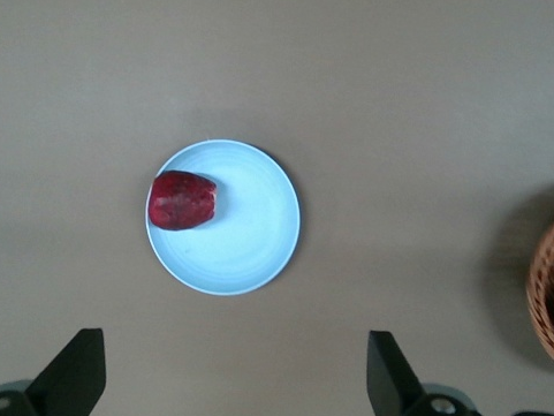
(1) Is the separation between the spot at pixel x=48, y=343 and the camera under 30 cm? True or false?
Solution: False
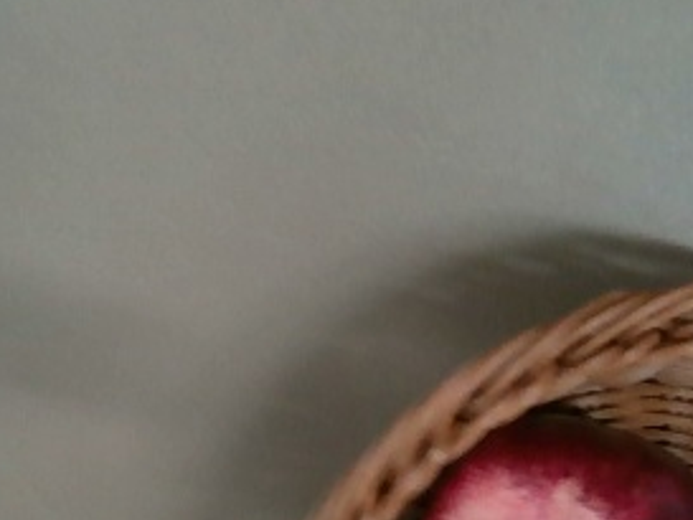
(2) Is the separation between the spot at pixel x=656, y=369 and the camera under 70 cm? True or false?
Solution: True
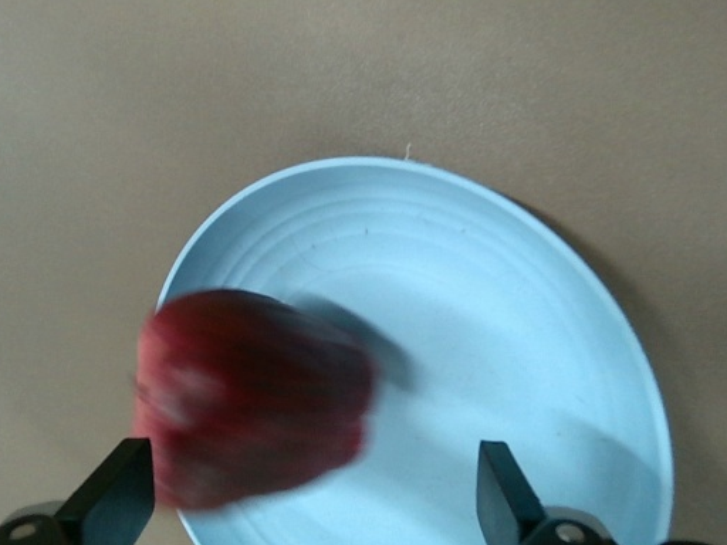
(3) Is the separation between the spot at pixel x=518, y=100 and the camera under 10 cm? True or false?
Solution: False
